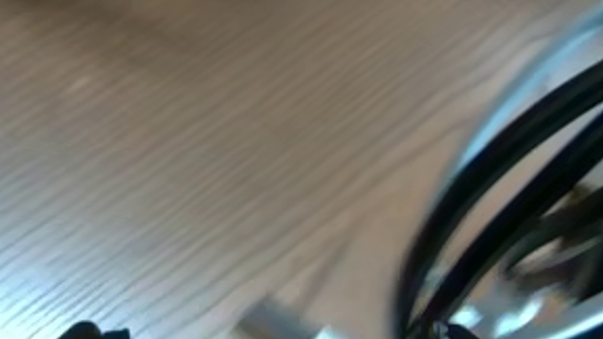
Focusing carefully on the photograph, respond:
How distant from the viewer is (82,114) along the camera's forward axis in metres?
0.239

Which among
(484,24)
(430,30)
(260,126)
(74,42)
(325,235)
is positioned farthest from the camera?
(484,24)

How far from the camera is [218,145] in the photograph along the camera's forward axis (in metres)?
0.276

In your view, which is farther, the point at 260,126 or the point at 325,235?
the point at 325,235

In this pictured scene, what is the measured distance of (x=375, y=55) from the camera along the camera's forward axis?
323 millimetres

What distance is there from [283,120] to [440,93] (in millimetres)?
101

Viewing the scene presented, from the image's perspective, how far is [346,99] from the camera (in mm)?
315

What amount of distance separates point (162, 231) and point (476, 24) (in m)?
0.207

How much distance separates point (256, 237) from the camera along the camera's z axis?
0.293 m

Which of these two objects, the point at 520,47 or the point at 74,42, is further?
the point at 520,47

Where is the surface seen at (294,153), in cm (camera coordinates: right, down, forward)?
(-0.4, -0.7, 30.1)

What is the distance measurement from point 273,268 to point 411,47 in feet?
0.423

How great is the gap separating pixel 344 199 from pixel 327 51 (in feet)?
0.230

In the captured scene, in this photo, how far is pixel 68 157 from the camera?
23.8 centimetres

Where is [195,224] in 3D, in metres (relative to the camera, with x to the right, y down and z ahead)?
(-0.043, 0.022, 0.275)

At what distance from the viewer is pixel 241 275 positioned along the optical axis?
29.1 centimetres

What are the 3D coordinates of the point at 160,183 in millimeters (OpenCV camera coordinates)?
(-55, 5, 262)

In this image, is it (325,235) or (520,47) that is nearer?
(325,235)

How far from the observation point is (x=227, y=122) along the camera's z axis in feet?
0.908

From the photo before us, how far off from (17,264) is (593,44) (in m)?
0.370

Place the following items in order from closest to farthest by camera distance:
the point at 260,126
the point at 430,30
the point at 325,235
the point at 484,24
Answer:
the point at 260,126 < the point at 325,235 < the point at 430,30 < the point at 484,24

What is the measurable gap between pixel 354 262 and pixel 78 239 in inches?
5.45

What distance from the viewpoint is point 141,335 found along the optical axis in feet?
0.871
